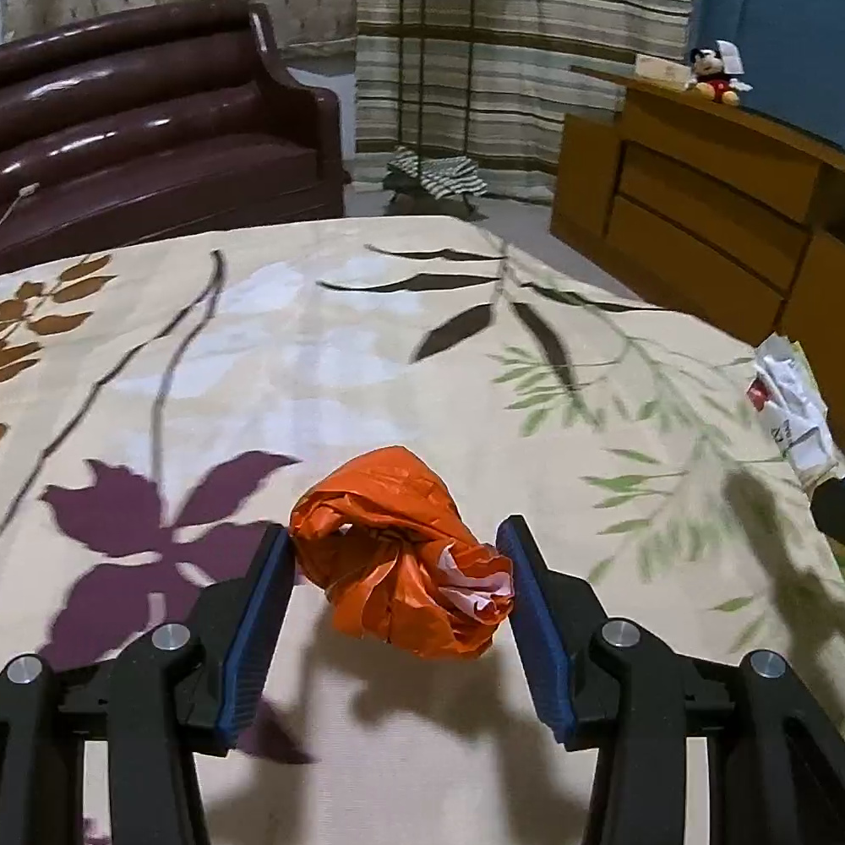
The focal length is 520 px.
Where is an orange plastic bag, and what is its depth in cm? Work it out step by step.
Location: (378, 535)
Opposite edges: (334, 624), (459, 516)
Apparent size = sqrt((459 - 334)^2 + (624 - 516)^2) = 165 px
Real size: about 3.7 cm
Distance = focal length * real size / apparent size = 520 * 3.7 / 165 = 11.7 cm
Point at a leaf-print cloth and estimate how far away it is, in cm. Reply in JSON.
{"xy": [393, 791], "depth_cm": 11.1}
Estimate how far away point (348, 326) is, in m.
0.288
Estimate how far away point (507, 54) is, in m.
1.717
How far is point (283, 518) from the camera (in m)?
0.179
